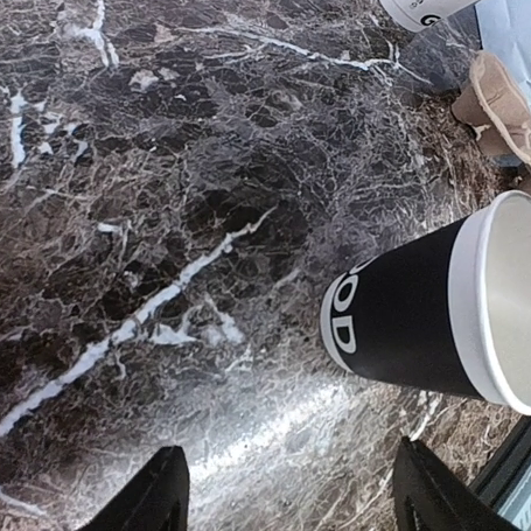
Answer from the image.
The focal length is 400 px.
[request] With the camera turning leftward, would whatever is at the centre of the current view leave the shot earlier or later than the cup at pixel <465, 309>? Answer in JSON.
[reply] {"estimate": "later"}
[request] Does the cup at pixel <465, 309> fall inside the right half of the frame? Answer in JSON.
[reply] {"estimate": "yes"}
